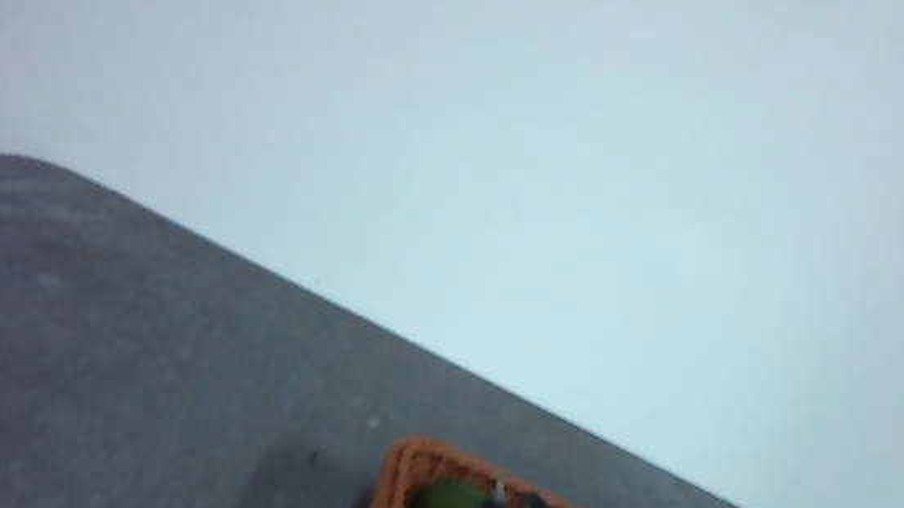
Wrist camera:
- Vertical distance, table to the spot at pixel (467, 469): 6.3 centimeters.
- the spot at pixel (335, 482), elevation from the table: 0.0 centimeters.
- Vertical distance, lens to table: 26.0 centimeters.
